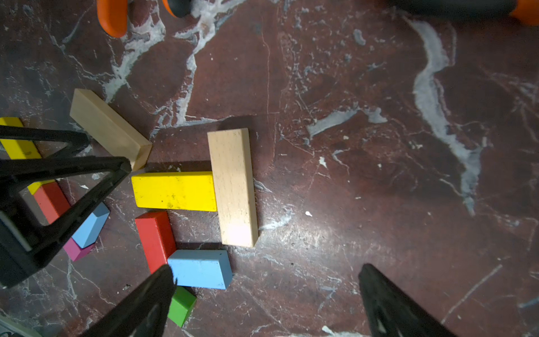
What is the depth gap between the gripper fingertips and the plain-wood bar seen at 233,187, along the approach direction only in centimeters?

6.4

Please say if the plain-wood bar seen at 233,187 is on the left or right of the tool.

left

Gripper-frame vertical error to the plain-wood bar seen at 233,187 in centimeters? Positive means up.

0.7

